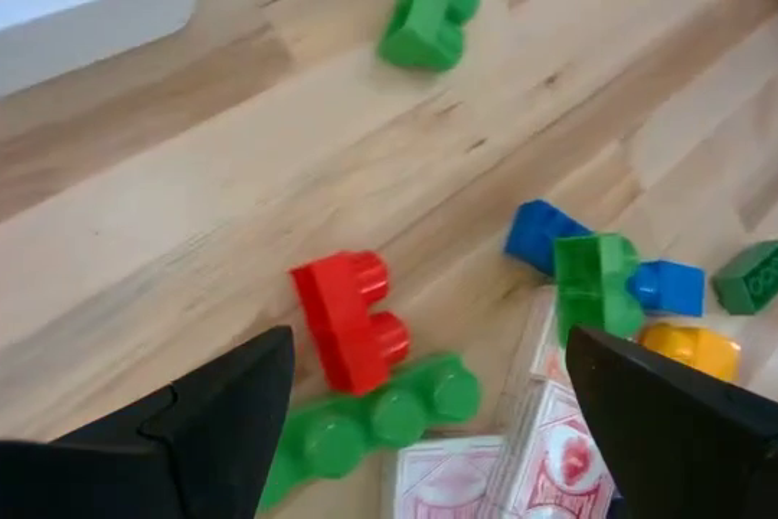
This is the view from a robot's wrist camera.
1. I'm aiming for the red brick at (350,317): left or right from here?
Left, as far as I can tell.
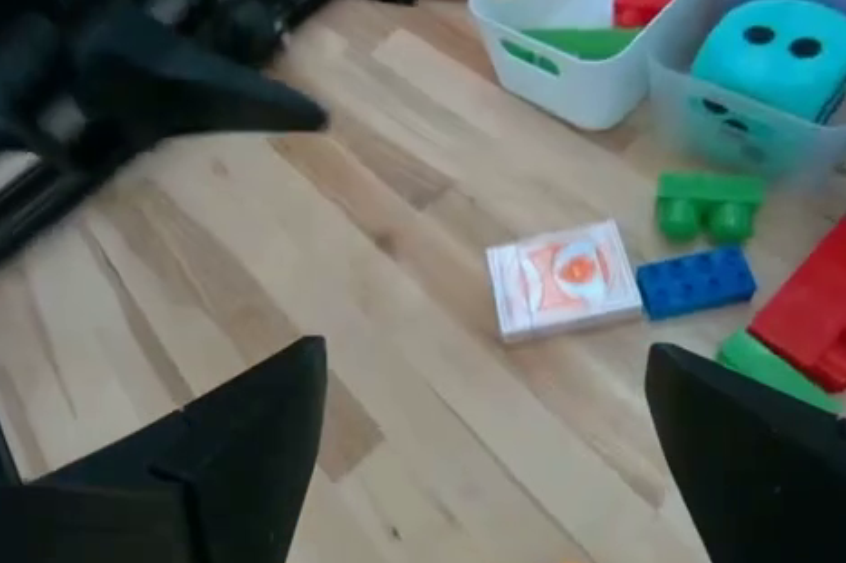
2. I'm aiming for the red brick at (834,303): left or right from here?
Right, as far as I can tell.
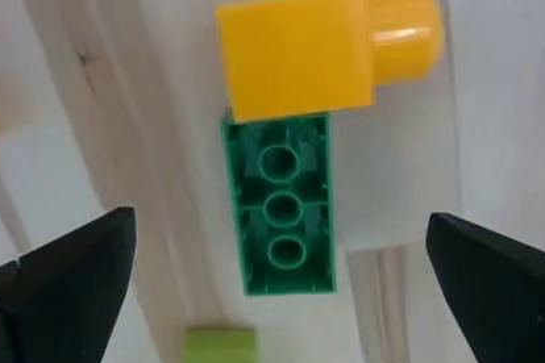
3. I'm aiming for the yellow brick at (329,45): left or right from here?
Right, as far as I can tell.
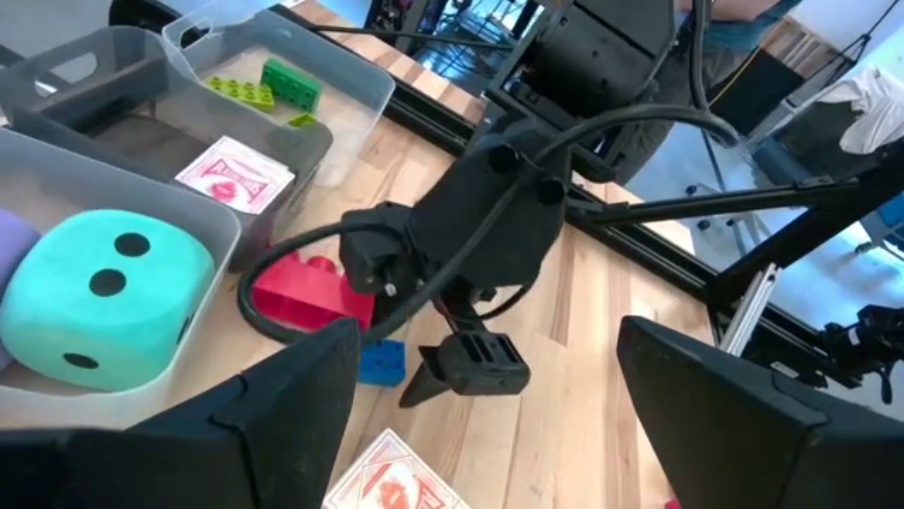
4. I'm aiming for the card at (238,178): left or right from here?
Left, as far as I can tell.
